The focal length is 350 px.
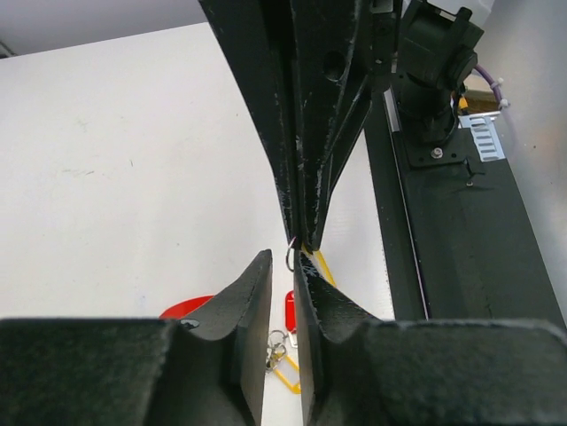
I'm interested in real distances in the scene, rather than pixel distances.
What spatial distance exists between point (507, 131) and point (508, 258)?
0.173 meters

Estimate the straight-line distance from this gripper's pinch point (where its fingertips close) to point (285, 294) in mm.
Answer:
270

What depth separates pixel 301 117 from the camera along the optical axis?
126mm

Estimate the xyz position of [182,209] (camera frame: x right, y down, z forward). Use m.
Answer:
(-0.140, -0.012, 0.475)

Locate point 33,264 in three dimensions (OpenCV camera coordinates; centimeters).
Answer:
(-35.0, 6.4, 47.7)

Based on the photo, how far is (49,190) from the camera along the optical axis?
525mm

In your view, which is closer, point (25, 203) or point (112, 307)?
point (112, 307)

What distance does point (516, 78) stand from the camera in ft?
1.559

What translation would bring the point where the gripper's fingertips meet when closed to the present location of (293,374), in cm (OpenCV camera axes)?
(1.1, 14.9, 22.1)

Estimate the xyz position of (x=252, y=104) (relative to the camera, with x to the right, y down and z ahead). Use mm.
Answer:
(-12, -42, 128)

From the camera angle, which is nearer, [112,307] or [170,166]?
[112,307]

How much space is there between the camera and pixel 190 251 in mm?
449

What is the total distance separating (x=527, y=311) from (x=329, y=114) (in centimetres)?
36.0

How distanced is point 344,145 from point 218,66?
1.582 feet

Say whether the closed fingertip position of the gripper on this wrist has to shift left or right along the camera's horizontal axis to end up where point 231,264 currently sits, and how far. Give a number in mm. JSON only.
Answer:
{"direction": "left", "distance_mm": 65}

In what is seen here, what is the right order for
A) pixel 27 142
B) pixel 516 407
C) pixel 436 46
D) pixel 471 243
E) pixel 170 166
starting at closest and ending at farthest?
pixel 516 407
pixel 436 46
pixel 471 243
pixel 170 166
pixel 27 142

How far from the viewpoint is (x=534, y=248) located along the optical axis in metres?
0.381

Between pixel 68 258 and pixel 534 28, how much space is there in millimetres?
741

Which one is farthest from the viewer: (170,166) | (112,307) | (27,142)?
(27,142)

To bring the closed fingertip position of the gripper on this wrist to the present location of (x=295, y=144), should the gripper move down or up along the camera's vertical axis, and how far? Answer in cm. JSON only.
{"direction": "up", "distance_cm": 4.6}

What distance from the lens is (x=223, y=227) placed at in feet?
1.494

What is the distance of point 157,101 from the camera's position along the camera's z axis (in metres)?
0.561

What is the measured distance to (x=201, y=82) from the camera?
56.1cm

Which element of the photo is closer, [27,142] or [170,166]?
[170,166]

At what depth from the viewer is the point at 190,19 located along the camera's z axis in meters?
0.662

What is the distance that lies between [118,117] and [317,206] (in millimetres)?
528

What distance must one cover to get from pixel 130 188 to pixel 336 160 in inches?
16.60
